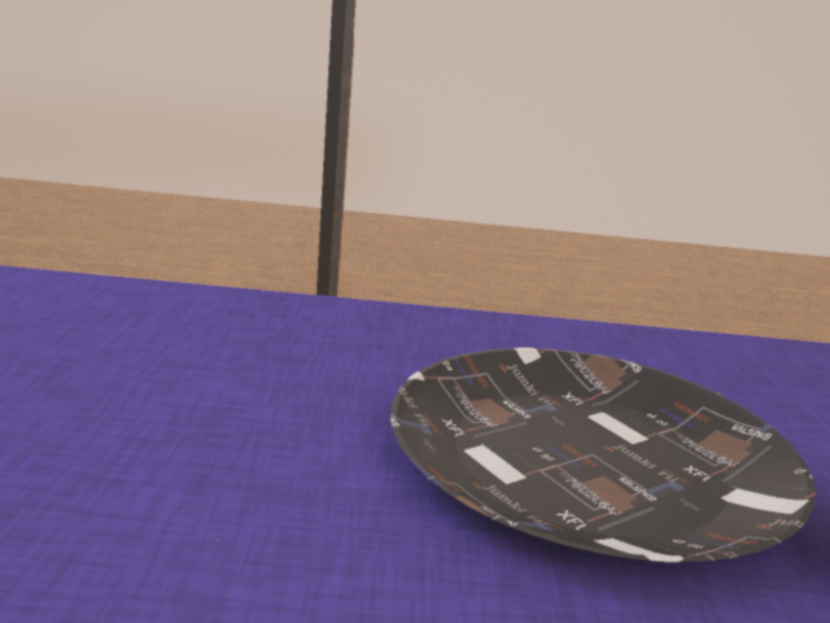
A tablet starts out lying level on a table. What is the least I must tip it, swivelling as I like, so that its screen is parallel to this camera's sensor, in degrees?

approximately 70°

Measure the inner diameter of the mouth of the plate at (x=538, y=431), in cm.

approximately 18 cm

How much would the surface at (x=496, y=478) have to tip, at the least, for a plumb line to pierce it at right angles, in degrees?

approximately 0°

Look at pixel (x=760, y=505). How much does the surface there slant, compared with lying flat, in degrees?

approximately 22°

